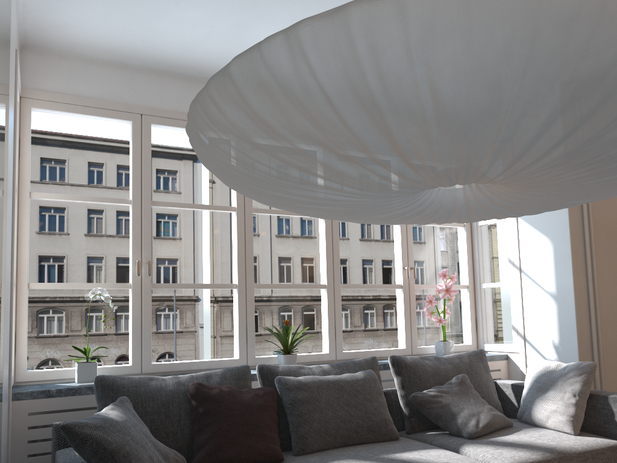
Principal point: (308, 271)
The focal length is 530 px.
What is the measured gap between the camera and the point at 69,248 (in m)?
55.4

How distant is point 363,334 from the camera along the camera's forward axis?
52.3 m

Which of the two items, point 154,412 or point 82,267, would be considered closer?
point 154,412

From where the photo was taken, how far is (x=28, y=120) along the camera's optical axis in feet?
10.3

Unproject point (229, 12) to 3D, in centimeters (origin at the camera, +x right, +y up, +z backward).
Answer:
(-42, 139, -287)

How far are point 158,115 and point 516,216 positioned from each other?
99.7 inches

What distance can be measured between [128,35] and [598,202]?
3.40 m

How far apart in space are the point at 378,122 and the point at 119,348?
5804 cm

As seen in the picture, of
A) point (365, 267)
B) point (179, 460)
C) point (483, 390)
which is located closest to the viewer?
point (179, 460)

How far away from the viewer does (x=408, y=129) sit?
999 millimetres

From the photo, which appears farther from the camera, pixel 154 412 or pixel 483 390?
pixel 483 390

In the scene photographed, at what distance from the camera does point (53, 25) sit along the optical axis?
9.67ft

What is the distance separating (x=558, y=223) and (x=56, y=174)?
59586mm

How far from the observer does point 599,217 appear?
392 cm

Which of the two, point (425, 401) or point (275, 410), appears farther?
point (425, 401)

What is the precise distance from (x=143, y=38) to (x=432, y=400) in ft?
8.98

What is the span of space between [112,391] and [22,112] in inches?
68.7

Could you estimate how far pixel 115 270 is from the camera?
55939 millimetres

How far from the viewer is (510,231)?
4231 millimetres

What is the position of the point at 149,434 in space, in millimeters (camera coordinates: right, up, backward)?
(-723, -744, -2427)

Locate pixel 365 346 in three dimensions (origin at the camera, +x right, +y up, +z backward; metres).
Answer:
(5.56, -7.35, -52.03)

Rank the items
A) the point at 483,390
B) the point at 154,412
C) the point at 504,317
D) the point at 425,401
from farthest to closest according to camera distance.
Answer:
1. the point at 504,317
2. the point at 483,390
3. the point at 425,401
4. the point at 154,412

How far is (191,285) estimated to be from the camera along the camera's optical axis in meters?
3.48
